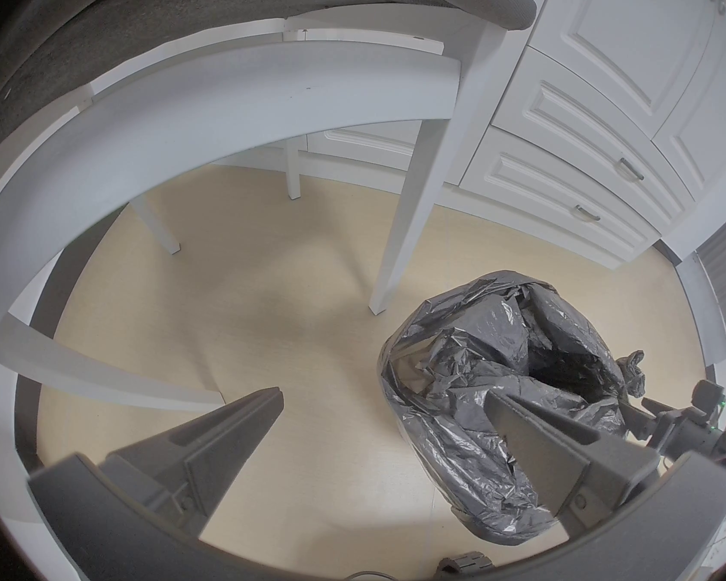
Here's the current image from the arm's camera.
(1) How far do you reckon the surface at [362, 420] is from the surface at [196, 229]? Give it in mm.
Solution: 567
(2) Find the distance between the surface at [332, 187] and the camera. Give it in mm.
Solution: 579
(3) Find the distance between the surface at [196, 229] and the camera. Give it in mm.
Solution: 475
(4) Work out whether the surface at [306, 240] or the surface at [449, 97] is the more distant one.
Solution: surface at [306, 240]
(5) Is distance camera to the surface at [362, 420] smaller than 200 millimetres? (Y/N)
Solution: N.
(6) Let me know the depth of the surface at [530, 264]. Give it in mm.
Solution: 531
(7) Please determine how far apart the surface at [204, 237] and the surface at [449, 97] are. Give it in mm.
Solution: 565
